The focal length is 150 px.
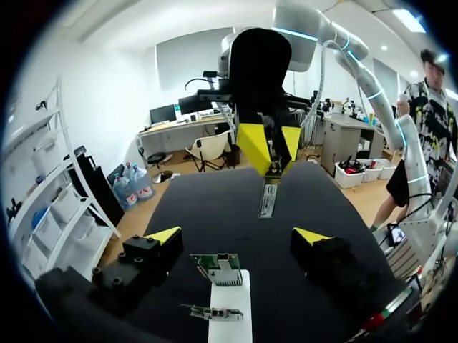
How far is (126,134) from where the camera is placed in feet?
6.60

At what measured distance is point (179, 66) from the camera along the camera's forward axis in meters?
2.25

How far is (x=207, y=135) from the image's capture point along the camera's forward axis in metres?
2.96

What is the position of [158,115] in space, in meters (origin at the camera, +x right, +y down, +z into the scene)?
(-1.634, -1.252, 2.702)

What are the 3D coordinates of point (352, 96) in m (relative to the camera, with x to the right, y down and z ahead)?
(2.560, -1.704, 2.203)

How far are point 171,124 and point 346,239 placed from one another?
270.7 cm

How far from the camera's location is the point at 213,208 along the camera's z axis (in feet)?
1.55

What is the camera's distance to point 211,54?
214.4cm

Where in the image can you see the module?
(268, 200)

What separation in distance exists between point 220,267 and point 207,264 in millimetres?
19

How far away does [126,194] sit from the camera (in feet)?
5.02

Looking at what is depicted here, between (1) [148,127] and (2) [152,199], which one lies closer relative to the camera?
(2) [152,199]

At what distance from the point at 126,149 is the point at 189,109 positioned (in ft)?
4.51

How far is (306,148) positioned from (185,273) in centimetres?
287.3

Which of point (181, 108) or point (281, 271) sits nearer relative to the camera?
point (281, 271)

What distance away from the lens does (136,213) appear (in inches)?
60.40

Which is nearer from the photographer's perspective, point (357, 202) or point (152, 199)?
point (357, 202)

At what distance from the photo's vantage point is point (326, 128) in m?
1.73
